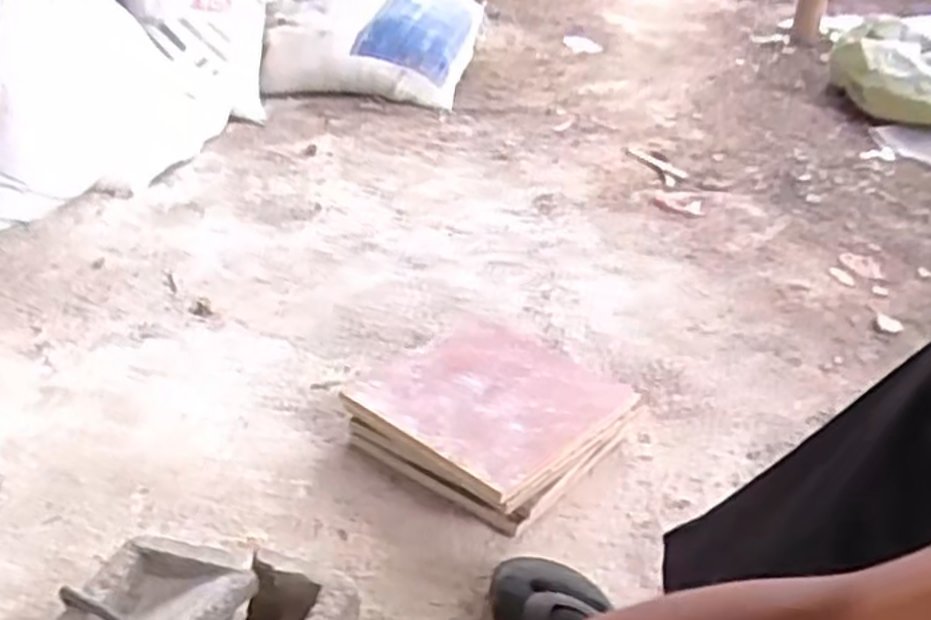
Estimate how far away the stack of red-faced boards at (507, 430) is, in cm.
101.2
